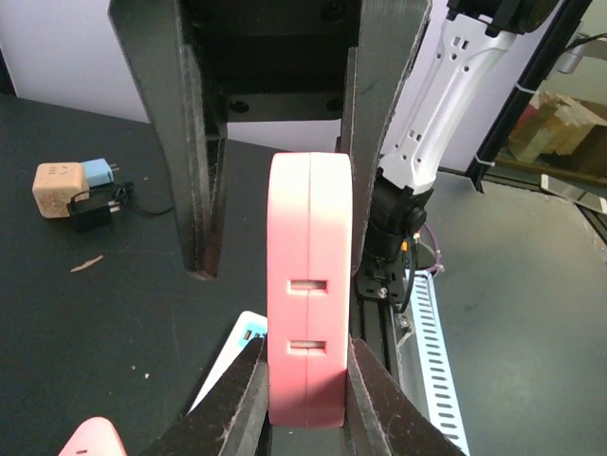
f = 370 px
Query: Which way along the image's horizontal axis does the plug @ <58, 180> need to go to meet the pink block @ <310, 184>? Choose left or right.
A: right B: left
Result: A: right
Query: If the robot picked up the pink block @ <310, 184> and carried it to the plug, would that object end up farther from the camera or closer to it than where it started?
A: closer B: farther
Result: B: farther
